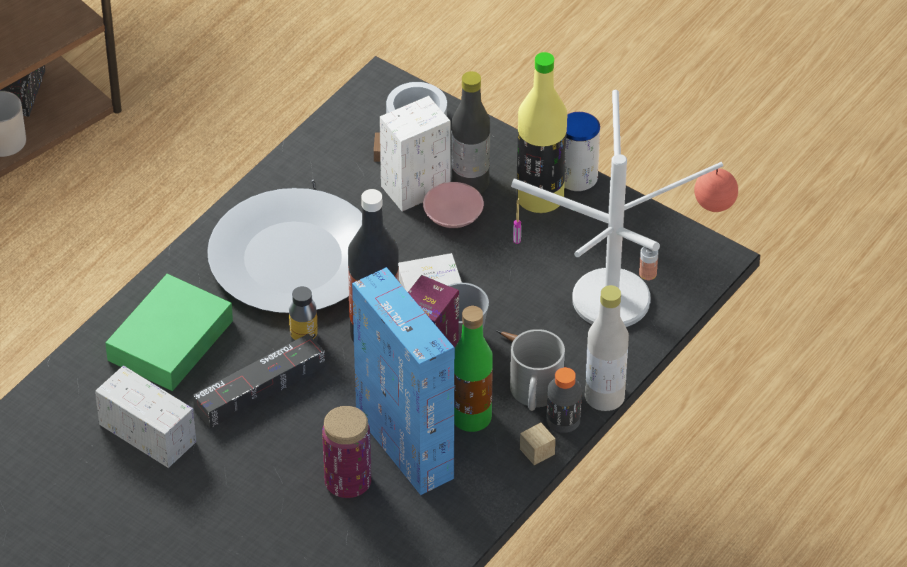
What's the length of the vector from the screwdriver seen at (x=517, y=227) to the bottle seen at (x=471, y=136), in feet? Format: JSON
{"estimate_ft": 0.6}
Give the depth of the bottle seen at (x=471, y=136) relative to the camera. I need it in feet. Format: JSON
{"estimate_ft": 16.5}
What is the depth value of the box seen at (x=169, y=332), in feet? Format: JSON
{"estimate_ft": 15.9}
